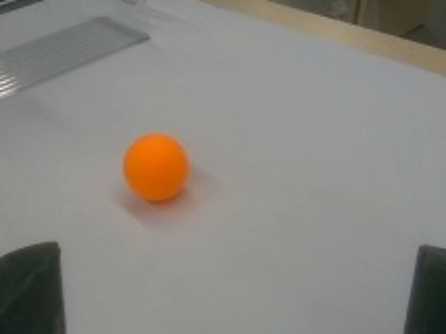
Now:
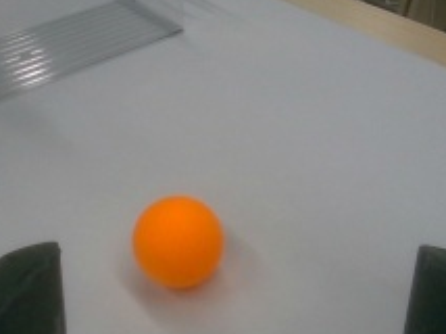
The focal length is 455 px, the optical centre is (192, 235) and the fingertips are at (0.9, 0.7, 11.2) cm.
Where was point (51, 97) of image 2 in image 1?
[49, 91]
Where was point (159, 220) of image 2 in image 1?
[142, 148]
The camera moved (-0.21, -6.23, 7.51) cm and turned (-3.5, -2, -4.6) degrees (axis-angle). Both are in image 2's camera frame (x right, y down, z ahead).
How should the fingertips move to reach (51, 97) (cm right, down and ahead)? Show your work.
Same point in image 1: (49, 91)
Lens distortion: small
Without the rotation = (49, 91) rotated by (3.5, 2, 4.6) degrees = (77, 51)
Parallax in y = 51 - 97 = -46 px
Pixels from centre = 51 - 235 = -184 px
Depth = (focal length × move down - pixels from centre × move ahead) / parallax = (455 × (-6.23) - (-184) × 7.51) / (-46) = (-2834.65 - (-1381.84)) / (-46) = -1452.81 / (-46) = 31.6 cm
Right of the camera = (x - centre x) × depth / focal length = (51 - 192) × 31.6 / 455 = -9.8 cm
Down from the camera = (y - centre y) × depth / focal length = (97 - 235) × 31.6 / 455 = -9.6 cm
Offset = (right, down, depth) - fingertips = (-9.8, -9.6, 31.6) - (0.9, 0.7, 11.2) = (-10.7, -10.3, 20.4) cm
Between the fingers? no
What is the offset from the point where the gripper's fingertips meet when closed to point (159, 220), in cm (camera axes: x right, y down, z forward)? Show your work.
Same point in image 1: (142, 148)
Lens distortion: small
Without the rotation = (142, 148) rotated by (3.5, 2, 4.6) degrees = (166, 116)
Parallax in y = 116 - 220 = -104 px
Pixels from centre = 116 - 235 = -119 px
Depth = (focal length × move down - pixels from centre × move ahead) / parallax = (455 × (-6.23) - (-119) × 7.51) / (-104) = (-2834.65 - (-893.69)) / (-104) = -1940.96 / (-104) = 18.7 cm
Right of the camera = (x - centre x) × depth / focal length = (159 - 192) × 18.7 / 455 = -1.4 cm
Down from the camera = (y - centre y) × depth / focal length = (220 - 235) × 18.7 / 455 = -0.6 cm
Offset = (right, down, depth) - fingertips = (-1.4, -0.6, 18.7) - (0.9, 0.7, 11.2) = (-2.3, -1.3, 7.5) cm
Between the fingers? no
